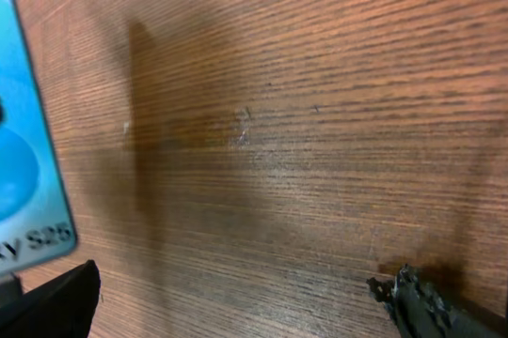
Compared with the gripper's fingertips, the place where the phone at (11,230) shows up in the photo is higher.
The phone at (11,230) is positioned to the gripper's left.
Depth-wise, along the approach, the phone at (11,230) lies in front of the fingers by 4.1 cm.
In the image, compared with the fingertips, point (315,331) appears lower.
